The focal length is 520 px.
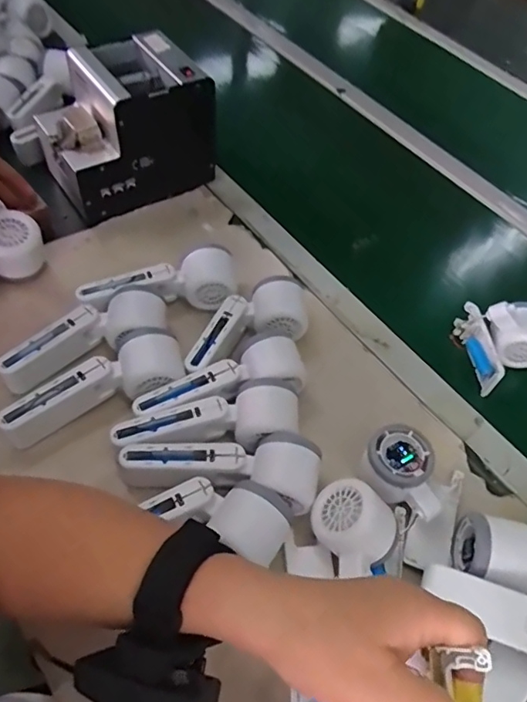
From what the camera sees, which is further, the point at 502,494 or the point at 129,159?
the point at 129,159

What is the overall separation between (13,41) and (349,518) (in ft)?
2.419

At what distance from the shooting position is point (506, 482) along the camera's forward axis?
19.54 inches

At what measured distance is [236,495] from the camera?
424 mm

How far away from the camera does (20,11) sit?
73.8cm

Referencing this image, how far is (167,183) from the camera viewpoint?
0.652 metres

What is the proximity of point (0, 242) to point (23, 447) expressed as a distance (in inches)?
8.01

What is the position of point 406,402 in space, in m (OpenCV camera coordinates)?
(0.148, 0.053, 0.536)

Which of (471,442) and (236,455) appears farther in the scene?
(471,442)

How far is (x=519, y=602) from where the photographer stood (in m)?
0.375

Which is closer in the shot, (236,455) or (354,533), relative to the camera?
(354,533)

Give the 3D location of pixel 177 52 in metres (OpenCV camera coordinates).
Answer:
(-0.100, -0.348, 0.618)

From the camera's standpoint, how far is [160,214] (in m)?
0.668

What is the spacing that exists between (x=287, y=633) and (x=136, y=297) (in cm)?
35.4

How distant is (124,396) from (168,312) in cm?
10.6

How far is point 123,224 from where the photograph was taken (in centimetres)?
64.8

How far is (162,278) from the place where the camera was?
556 mm

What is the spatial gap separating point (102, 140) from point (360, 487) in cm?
47.1

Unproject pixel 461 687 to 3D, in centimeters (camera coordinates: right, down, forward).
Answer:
(9.7, 16.5, 25.0)

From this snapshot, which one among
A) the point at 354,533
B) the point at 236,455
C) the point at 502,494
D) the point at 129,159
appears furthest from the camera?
the point at 129,159

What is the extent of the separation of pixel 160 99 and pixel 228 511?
0.431m

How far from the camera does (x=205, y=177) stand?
682 mm

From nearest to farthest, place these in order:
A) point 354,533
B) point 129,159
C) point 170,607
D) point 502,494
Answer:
point 170,607 < point 354,533 < point 502,494 < point 129,159
